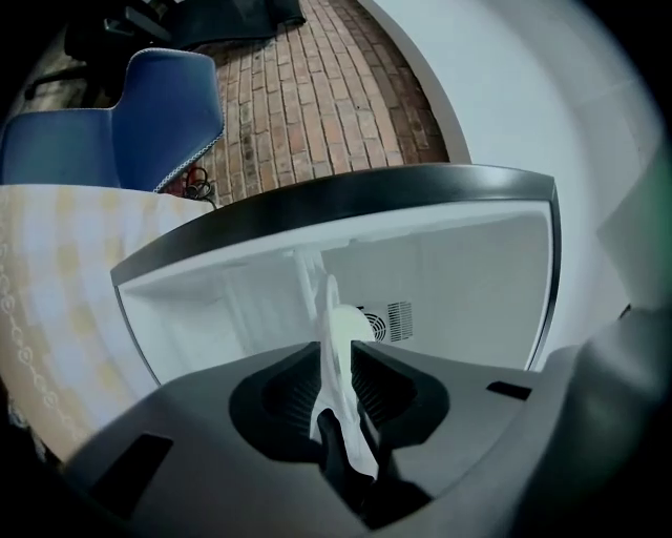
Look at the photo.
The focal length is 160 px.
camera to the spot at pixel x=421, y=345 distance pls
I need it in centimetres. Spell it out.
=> thirty centimetres
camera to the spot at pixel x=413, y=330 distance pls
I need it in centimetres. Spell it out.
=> twenty-nine centimetres
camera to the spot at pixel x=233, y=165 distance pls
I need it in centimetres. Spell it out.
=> forty-four centimetres
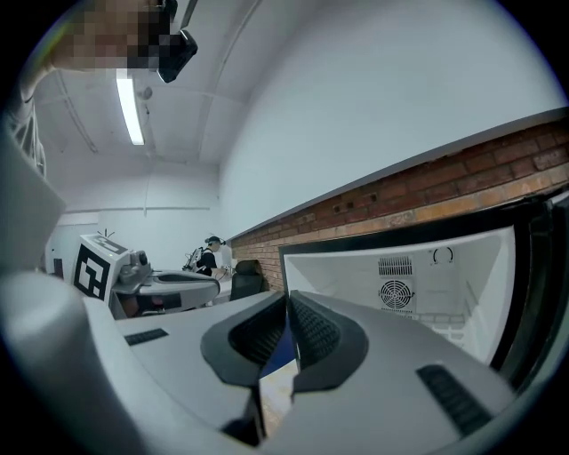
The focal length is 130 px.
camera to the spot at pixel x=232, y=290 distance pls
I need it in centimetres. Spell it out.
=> one hundred forty-six centimetres
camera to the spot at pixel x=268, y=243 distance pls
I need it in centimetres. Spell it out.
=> one hundred twenty-three centimetres
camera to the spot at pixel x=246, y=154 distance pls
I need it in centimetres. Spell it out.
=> one hundred twenty-seven centimetres
